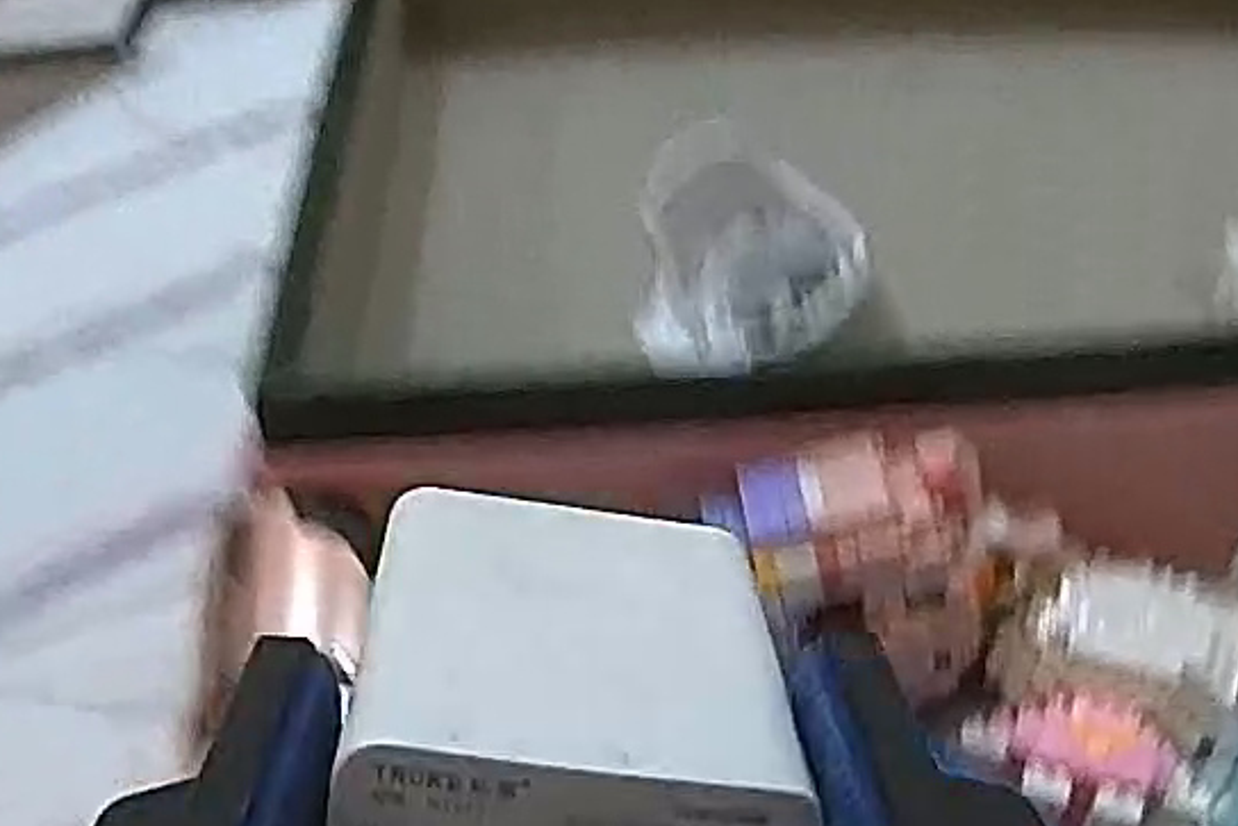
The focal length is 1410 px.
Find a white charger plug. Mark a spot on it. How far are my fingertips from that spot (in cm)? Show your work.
Where the fingertips would meet: at (546, 676), depth ≈ 13.1 cm
White charger plug: at (565, 779), depth ≈ 9.8 cm
Forward = object depth - fingertip depth = 9.8 - 13.1 = -3.3 cm
Right of the fingertips ≈ 0.1 cm
Down from the fingertips ≈ -0.1 cm
Total distance = √(forward² + right² + down²) = √((-3.3)² + 0.1² + (-0.1)²) = 3.3 cm
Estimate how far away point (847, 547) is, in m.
0.207
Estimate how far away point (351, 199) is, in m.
0.304
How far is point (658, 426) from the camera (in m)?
0.224
